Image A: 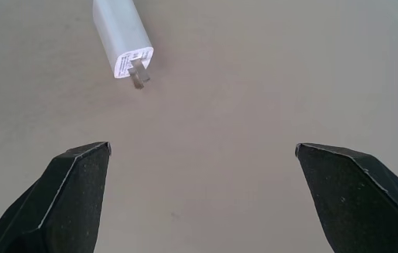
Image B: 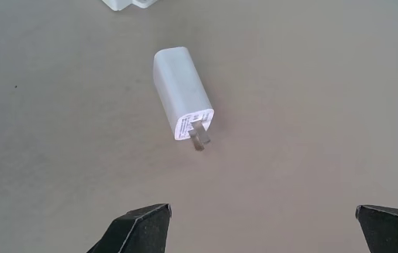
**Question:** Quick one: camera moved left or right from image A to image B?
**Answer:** left

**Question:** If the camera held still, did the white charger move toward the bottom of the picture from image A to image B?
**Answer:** yes

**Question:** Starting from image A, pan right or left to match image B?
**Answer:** left

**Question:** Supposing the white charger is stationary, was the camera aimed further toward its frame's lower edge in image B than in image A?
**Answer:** no

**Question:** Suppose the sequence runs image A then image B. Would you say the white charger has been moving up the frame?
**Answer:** no

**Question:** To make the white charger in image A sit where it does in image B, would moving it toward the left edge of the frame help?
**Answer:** no

